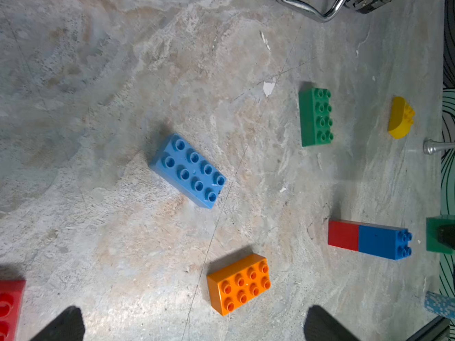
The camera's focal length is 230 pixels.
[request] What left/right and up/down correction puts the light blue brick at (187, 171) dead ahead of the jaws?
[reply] 0.5 centimetres left, 1.0 centimetres up
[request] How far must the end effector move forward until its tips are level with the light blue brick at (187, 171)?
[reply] about 11.2 centimetres
